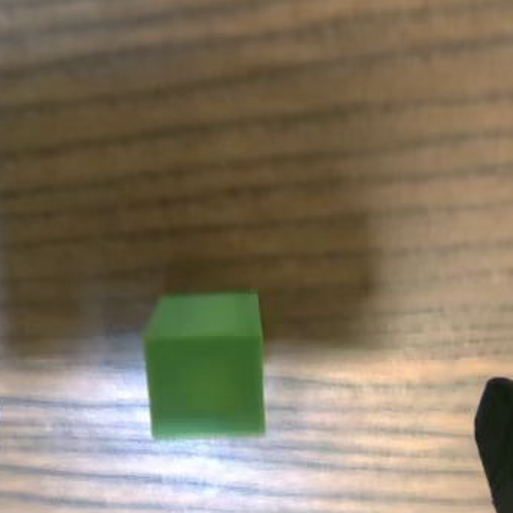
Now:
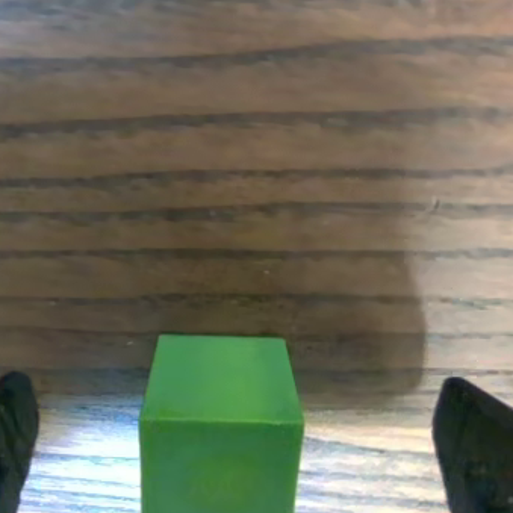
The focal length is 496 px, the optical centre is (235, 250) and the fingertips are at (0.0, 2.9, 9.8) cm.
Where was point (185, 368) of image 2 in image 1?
[175, 310]
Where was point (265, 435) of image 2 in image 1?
[234, 343]
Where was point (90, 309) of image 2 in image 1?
[107, 282]
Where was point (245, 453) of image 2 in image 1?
[217, 359]
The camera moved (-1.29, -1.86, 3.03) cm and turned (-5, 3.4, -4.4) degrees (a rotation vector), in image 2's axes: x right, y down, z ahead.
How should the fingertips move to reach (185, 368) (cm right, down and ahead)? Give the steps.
In image 1: (175, 310)
Lens distortion: small
With the camera's turn undone = (175, 310) rotated by (5, -3.4, 4.4) degrees = (143, 261)
Shift in y = 261 - 368 = -107 px
Pixels from centre = 261 - 250 = 11 px
Depth = (focal length * move down - pixels from centre * move ahead) / shift = (496 * (-1.86) - 11 * 3.03) / (-107) = (-922.56 - 33.33) / (-107) = -955.89 / (-107) = 8.9 cm
Right of the camera = (x - centre x) * depth / focal length = (185 - 235) * 8.9 / 496 = -0.9 cm
Down from the camera = (y - centre y) * depth / focal length = (368 - 250) * 8.9 / 496 = 2.1 cm
From the fingertips = (right, down, depth) - fingertips = (-0.9, 2.1, 8.9) - (0.0, 2.9, 9.8) = (-0.9, -0.8, -0.9) cm
Would closing now pinch that exact spot? maybe
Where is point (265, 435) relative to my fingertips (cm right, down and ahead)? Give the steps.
In image 1: (234, 343)
Lens distortion: small
With the camera's turn undone = (234, 343) rotated by (5, -3.4, 4.4) degrees = (199, 298)
Shift in y = 298 - 435 = -137 px
Pixels from centre = 298 - 250 = 48 px
Depth = (focal length * move down - pixels from centre * move ahead) / shift = (496 * (-1.86) - 48 * 3.03) / (-137) = (-922.56 - 145.44) / (-137) = -1068 / (-137) = 7.8 cm
Right of the camera = (x - centre x) * depth / focal length = (265 - 235) * 7.8 / 496 = 0.5 cm
Down from the camera = (y - centre y) * depth / focal length = (435 - 250) * 7.8 / 496 = 2.9 cm
From the fingertips = (right, down, depth) - fingertips = (0.5, 2.9, 7.8) - (0.0, 2.9, 9.8) = (0.5, 0.0, -2.0) cm
Would closing now pinch that exact spot? maybe
